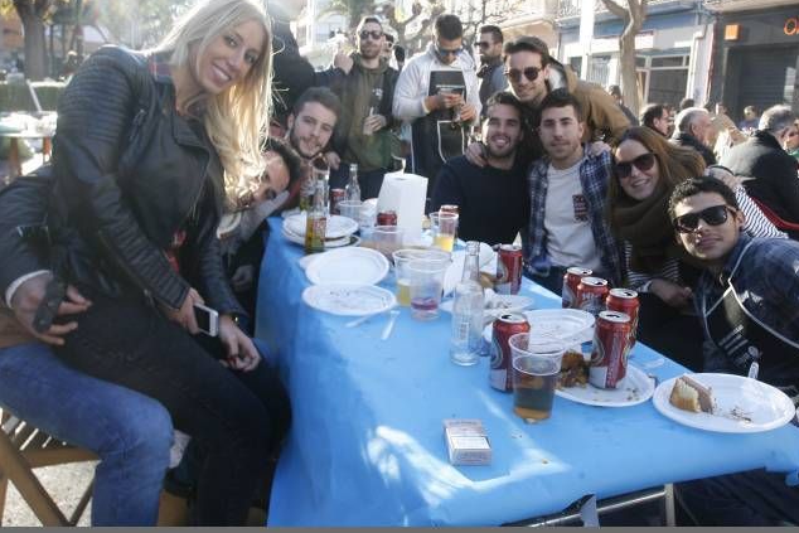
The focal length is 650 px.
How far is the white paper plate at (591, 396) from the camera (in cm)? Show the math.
Edges: (572, 402), (653, 377)
Real size ~ 22.1 cm
Size in the image = sqrt((653 - 572)**2 + (402 - 377)**2) = 85 px
Distance from the camera = focal length * real size / size in the image = 650 * 22.1 / 85 = 169.0 cm
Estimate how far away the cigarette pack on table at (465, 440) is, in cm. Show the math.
Edges: (445, 442), (490, 442)
Real size ~ 9.7 cm
Size in the image = 490 - 445 = 45 px
Distance from the camera = focal length * real size / size in the image = 650 * 9.7 / 45 = 140.1 cm
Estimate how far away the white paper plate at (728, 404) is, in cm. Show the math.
Edges: (652, 395), (795, 411)
Real size ~ 36.9 cm
Size in the image = sqrt((795 - 652)**2 + (411 - 395)**2) = 144 px
Distance from the camera = focal length * real size / size in the image = 650 * 36.9 / 144 = 166.6 cm
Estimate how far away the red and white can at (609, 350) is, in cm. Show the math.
Edges: (615, 311), (604, 390)
Real size ~ 20.9 cm
Size in the image = sqrt((615 - 604)**2 + (390 - 311)**2) = 80 px
Distance from the camera = focal length * real size / size in the image = 650 * 20.9 / 80 = 169.8 cm
